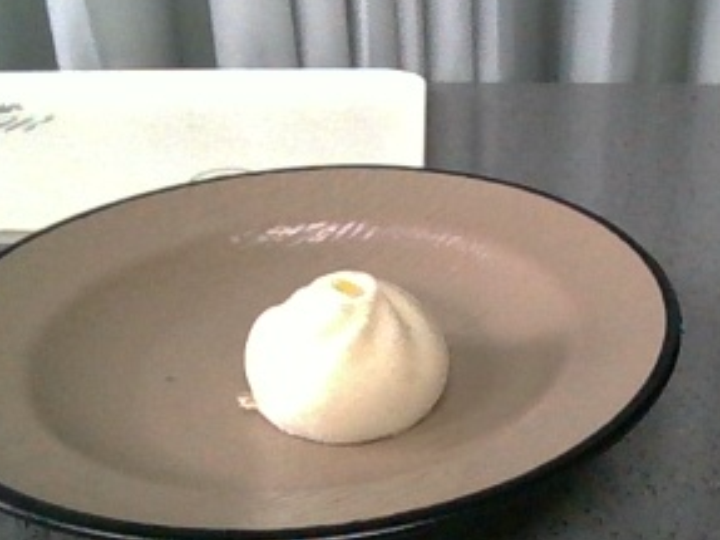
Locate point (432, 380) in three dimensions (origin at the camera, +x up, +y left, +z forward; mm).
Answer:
(-32, -21, 286)

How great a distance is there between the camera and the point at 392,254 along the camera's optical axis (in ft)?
1.243

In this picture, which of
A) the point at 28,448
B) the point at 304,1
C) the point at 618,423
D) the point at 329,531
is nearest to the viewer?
the point at 329,531

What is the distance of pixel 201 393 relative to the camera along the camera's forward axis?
12.83 inches

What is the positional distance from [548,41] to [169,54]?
0.279 m

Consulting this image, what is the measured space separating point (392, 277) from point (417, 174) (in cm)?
5.0

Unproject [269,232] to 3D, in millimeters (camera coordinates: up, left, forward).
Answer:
(14, 33, 390)

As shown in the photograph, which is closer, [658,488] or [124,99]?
[658,488]

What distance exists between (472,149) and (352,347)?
13.21 inches

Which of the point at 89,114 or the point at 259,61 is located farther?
the point at 259,61

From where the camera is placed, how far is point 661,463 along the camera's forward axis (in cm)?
30.0

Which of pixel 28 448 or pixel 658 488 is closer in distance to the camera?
pixel 28 448

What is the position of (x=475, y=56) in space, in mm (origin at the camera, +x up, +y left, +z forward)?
(151, -84, 724)

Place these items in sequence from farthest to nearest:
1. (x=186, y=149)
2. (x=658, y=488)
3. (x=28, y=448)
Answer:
1. (x=186, y=149)
2. (x=658, y=488)
3. (x=28, y=448)

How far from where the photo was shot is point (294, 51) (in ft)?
2.424

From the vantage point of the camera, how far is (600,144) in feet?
1.943

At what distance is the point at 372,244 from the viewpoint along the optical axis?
0.384m

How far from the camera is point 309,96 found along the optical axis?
26.81 inches

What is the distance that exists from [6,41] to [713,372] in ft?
2.035

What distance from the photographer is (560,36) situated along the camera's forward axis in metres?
0.733

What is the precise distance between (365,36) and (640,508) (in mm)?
500

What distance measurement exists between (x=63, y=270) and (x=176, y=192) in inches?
2.31

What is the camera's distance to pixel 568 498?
0.941ft
